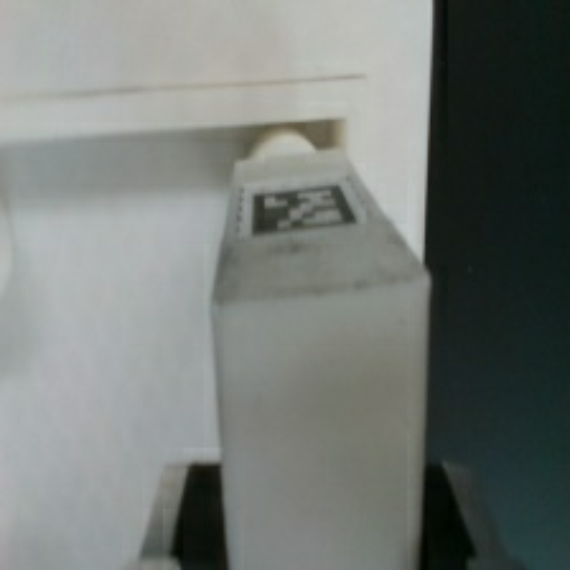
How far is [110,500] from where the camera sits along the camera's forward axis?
0.172 metres

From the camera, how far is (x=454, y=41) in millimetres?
155

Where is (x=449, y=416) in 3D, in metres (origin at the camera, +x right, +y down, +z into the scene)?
(0.073, 0.035, 0.183)

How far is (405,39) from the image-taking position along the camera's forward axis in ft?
0.413

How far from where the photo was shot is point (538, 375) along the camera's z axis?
0.603ft

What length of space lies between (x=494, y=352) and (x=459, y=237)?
36 millimetres

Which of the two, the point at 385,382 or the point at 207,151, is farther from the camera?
the point at 207,151

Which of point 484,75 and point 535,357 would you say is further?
point 535,357

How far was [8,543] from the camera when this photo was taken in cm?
17.1

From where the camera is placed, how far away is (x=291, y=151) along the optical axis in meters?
0.132

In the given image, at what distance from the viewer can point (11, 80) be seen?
0.383 feet

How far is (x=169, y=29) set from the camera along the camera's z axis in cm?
11.9

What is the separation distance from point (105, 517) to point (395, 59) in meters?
0.155

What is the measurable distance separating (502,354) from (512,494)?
0.044 metres

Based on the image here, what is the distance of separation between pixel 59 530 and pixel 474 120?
19.7 cm

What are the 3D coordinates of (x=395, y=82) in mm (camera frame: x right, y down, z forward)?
(34, -35, 128)

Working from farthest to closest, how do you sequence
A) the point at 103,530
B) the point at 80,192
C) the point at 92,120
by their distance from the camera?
1. the point at 103,530
2. the point at 80,192
3. the point at 92,120

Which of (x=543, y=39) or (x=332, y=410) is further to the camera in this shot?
(x=543, y=39)

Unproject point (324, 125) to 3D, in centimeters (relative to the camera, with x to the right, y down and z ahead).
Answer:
(1.2, -2.9, 13.3)

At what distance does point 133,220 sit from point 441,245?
124 mm

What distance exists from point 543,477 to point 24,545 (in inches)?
9.35

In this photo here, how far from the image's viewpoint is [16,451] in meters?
0.164

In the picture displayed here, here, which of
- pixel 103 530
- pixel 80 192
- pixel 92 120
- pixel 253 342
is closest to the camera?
pixel 253 342
